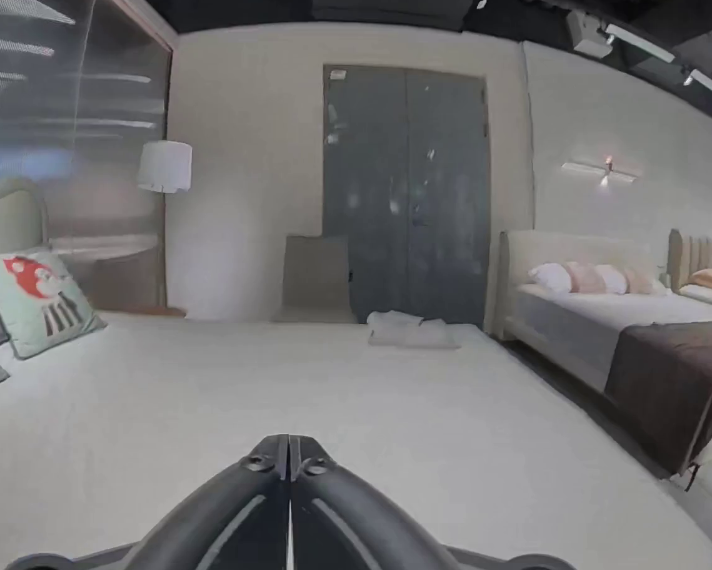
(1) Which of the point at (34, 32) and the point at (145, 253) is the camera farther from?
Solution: the point at (145, 253)
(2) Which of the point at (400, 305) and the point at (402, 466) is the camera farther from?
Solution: the point at (400, 305)
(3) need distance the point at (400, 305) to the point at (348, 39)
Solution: 2.36m
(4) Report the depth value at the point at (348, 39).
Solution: 2.65m
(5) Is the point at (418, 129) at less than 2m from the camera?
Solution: no
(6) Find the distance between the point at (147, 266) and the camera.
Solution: 2.48m
